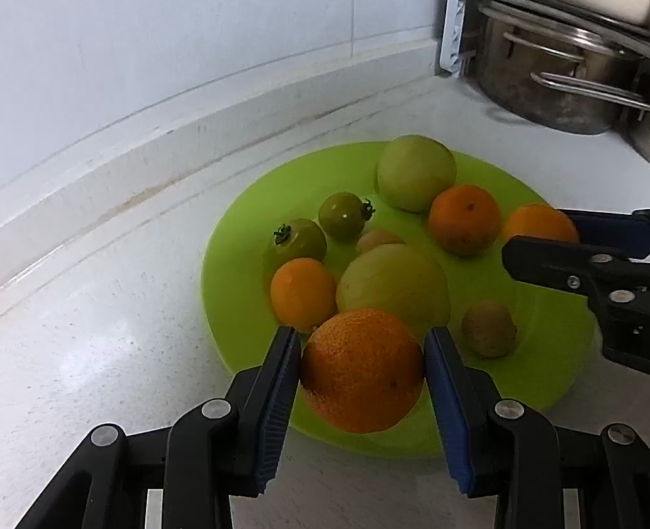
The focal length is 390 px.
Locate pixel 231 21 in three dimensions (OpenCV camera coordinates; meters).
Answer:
(-0.077, -0.185, 0.251)

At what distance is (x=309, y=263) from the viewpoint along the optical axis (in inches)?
7.29

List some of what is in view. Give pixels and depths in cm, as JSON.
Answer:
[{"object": "large orange", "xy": [362, 367], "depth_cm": 10.6}, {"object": "white speckled stone bench", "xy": [51, 377], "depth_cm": 17.9}, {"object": "white tiled wall", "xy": [146, 31], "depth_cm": 21.4}, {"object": "round lime-green plastic plate", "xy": [235, 244], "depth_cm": 21.7}]

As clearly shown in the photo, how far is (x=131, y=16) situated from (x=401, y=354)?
264 mm

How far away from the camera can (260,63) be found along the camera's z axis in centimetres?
29.2

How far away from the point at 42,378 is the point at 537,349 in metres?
0.274

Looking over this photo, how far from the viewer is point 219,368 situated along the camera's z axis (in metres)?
0.186

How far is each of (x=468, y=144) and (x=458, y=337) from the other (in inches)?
7.95

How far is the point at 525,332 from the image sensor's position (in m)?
0.178

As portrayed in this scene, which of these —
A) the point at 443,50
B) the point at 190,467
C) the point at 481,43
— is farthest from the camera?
the point at 443,50

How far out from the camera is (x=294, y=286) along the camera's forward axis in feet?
0.584

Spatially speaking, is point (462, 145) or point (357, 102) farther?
point (357, 102)

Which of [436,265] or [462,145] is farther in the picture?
[462,145]

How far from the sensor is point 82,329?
20.2cm

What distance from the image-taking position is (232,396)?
0.089 metres

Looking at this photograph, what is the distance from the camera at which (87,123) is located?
8.90 inches

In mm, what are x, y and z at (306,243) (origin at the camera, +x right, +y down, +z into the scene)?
(-10, -11, 203)

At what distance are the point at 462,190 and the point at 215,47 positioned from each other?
213 mm
